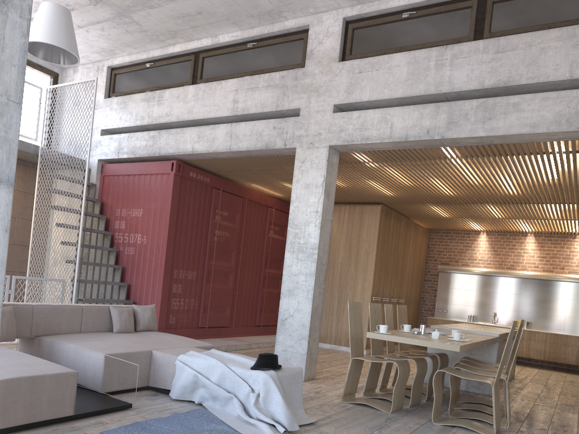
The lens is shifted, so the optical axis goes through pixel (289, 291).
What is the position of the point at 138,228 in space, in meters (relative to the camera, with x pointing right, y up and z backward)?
(-2.68, 1.12, -8.79)

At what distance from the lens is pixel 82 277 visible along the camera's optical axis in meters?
9.34

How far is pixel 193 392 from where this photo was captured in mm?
5013

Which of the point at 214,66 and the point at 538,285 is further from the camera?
the point at 538,285

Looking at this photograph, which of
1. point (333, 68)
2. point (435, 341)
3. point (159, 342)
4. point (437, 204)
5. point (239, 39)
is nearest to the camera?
point (435, 341)

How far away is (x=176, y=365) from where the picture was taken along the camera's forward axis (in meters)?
5.15

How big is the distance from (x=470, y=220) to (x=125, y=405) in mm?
9455

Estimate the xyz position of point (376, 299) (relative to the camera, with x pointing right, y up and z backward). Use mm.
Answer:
(1892, -165, -10811)

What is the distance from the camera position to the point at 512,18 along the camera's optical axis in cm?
573

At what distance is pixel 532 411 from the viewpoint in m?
6.49

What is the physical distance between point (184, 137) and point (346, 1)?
3.22 meters

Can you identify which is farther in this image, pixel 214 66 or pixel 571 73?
pixel 214 66

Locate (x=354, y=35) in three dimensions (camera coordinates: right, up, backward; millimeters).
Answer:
(882, 3496, -6758)

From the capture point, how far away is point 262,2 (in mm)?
6814

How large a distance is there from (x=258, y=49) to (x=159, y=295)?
4.24 meters

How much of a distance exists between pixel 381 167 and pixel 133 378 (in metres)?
4.89

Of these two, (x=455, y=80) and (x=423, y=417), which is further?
(x=455, y=80)

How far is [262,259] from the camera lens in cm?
1094

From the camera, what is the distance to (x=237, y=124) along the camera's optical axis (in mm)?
7593

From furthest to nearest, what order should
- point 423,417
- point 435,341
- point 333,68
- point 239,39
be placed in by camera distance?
point 239,39, point 333,68, point 423,417, point 435,341

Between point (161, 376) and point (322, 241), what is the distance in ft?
9.47

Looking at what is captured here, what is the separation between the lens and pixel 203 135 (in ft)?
26.1

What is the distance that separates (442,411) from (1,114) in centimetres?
535
